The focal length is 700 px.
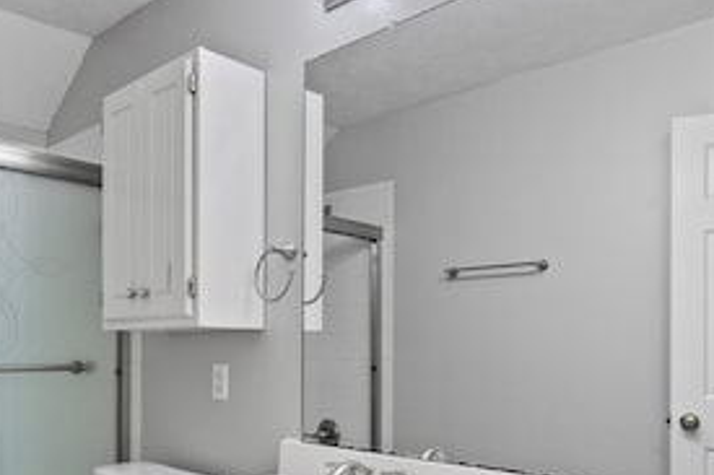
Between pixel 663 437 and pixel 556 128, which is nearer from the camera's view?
pixel 663 437

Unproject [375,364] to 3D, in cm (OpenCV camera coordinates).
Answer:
(4, 34, 177)

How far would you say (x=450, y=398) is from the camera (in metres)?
1.60

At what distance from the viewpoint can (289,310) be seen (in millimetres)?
2026

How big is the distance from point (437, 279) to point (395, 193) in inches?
10.2

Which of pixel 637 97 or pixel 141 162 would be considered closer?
pixel 637 97

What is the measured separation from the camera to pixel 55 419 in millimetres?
2395

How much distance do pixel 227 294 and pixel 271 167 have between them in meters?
0.41

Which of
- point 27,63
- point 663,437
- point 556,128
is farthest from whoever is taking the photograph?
point 27,63

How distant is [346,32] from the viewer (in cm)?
198

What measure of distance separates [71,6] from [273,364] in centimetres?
165

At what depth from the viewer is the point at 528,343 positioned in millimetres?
1484

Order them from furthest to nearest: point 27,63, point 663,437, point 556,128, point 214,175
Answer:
point 27,63
point 214,175
point 556,128
point 663,437

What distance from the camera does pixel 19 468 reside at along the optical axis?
228 centimetres

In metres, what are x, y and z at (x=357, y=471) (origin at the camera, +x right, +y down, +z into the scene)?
(0.00, 0.55, 1.57)

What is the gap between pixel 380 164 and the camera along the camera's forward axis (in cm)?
183

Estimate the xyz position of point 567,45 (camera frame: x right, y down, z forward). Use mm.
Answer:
(422, -374, 1539)

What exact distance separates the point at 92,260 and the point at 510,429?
1.76 metres

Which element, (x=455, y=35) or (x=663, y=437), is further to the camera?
(x=455, y=35)

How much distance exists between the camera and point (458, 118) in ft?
5.48

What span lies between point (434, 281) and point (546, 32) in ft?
1.87

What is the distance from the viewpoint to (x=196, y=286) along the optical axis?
1.92 meters

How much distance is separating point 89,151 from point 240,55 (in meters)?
1.14
